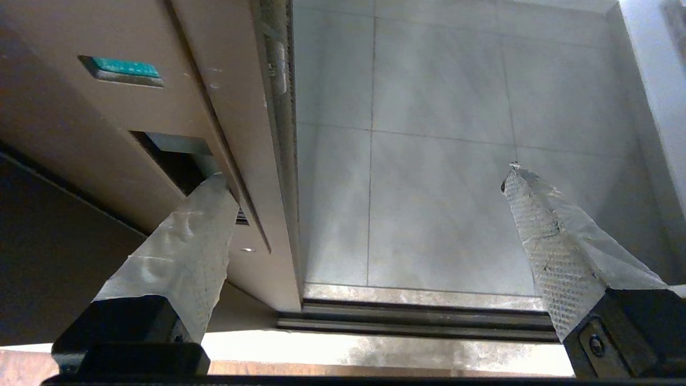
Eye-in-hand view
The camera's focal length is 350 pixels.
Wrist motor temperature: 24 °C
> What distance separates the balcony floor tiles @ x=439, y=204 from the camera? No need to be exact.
4 ft
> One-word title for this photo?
Doorway
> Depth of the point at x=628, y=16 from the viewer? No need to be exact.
5 ft
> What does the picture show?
Two gripper fingers wrapped in whitish textured material reach toward a brown sliding door frame, with a grey tiled floor beyond its track.
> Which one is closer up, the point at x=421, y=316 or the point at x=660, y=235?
the point at x=421, y=316
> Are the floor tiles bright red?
No, the floor tiles are grey.
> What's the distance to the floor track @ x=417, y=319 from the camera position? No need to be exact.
4 ft
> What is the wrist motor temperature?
The wrist motor temperature is 24 °C.
